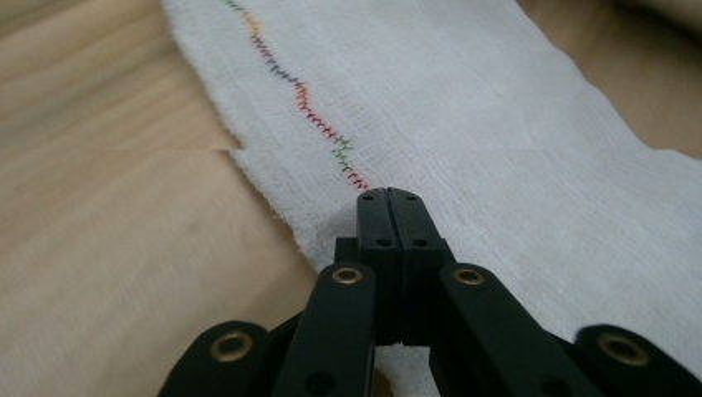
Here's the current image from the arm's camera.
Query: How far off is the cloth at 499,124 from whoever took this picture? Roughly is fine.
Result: 162mm
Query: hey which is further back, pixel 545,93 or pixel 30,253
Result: pixel 545,93
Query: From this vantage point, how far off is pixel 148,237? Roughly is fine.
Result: 126mm
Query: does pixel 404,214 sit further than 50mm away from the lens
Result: yep
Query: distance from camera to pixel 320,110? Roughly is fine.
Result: 145mm
